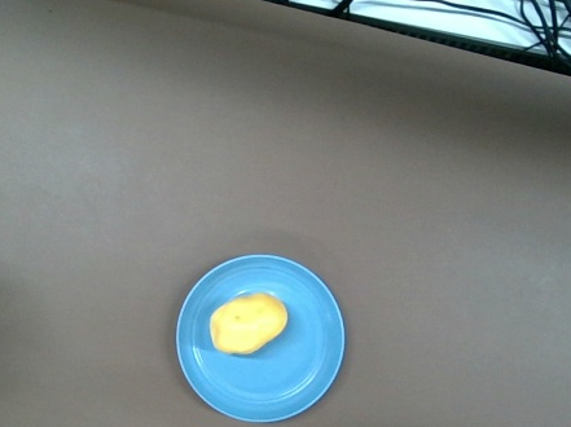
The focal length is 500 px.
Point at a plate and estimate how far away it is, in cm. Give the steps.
Position in the image: (273, 383)
Endpoints: (176, 338), (343, 338)
Size in pixels = 343 - 176 = 167 px
Real size ~ 20.1 cm
Depth = focal length * real size / size in pixels = 500 * 20.1 / 167 = 60.2 cm
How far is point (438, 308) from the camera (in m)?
0.61
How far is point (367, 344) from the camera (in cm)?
61.4
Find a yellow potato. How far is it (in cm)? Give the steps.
Position in the image: (247, 322)
Endpoints: (212, 341), (284, 305)
Size in pixels = sqrt((284 - 212)**2 + (341 - 305)**2) = 80 px
Real size ~ 9.2 cm
Depth = focal length * real size / size in pixels = 500 * 9.2 / 80 = 57.5 cm
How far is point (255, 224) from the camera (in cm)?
61.8
